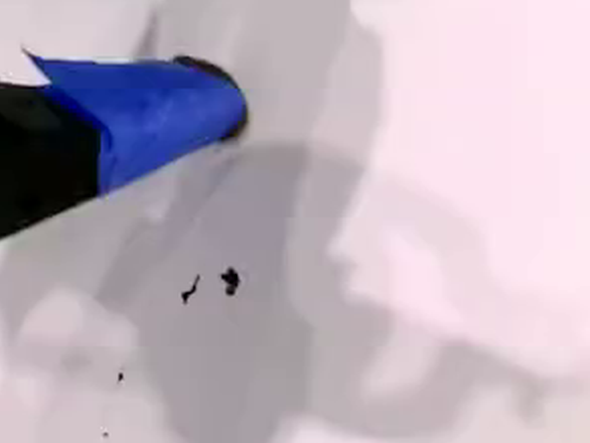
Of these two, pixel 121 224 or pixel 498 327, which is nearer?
pixel 498 327

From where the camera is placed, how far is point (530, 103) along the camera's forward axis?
81mm

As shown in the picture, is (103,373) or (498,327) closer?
(498,327)

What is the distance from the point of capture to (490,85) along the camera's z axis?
83 millimetres

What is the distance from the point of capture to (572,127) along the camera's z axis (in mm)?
78

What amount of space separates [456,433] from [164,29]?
2.60 inches

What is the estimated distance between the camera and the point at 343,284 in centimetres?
9.3

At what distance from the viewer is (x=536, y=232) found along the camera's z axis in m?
0.080

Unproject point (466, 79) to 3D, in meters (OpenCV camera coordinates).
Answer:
(0.018, -0.015, 0.085)

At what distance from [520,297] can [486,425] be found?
1.4 centimetres

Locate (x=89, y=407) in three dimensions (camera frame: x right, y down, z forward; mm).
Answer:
(-30, 27, 116)

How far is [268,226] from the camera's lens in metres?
0.099

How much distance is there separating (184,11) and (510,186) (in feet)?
0.173

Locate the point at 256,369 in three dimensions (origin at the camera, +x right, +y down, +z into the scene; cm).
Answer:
(-0.5, 1.8, 9.9)

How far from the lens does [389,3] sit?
9.0cm

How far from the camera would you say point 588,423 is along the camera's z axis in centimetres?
7.7

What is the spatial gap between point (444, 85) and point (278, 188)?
2.4cm

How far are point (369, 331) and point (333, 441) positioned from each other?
14 millimetres

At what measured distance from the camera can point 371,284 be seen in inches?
3.57
